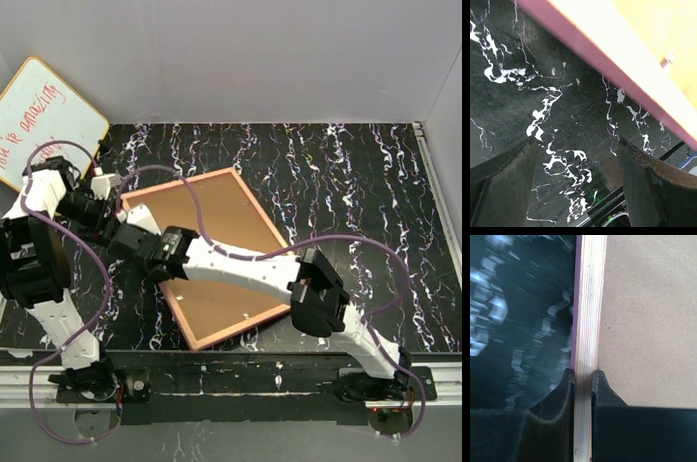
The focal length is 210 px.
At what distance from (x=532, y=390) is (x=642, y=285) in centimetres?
17.5

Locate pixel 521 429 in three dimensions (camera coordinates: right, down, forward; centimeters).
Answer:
(-1.0, 1.3, 3.2)

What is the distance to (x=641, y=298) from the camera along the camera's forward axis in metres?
0.213

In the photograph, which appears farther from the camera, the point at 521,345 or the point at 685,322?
the point at 521,345

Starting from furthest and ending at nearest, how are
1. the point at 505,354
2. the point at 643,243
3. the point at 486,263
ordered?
the point at 505,354 → the point at 486,263 → the point at 643,243

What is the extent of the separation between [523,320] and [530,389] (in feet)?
0.273

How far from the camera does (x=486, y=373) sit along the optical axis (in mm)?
252

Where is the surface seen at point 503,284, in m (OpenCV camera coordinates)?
(-0.085, -0.069, 0.226)

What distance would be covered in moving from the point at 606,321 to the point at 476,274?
0.483 ft

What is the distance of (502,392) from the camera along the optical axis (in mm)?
257

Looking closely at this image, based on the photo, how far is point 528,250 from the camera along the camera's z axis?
21.7 centimetres

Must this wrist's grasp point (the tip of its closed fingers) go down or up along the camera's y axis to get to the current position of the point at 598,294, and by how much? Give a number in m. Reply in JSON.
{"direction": "up", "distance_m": 0.053}

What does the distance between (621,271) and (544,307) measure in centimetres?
9.1

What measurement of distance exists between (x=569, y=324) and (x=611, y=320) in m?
0.047

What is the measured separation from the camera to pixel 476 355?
24.7 centimetres

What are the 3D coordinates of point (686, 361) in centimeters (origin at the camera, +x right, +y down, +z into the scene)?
(12.0, 1.5, 23.0)

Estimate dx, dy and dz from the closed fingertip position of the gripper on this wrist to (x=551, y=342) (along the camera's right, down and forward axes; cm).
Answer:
(-3.8, -2.6, 8.9)

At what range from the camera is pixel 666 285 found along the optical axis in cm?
20.9

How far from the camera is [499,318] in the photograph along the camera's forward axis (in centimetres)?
23.5

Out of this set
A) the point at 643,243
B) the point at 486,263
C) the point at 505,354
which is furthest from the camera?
the point at 505,354

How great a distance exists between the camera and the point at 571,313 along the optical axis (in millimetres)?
230

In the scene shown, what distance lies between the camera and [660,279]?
0.682 ft

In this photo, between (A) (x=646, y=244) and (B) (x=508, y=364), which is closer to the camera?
(A) (x=646, y=244)

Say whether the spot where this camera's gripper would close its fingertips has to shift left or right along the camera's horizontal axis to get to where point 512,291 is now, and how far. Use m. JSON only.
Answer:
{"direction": "left", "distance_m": 0.079}

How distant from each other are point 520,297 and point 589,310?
4.94 inches

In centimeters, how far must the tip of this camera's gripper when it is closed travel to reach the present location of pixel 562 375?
10.3

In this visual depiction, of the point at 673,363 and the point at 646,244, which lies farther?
the point at 673,363
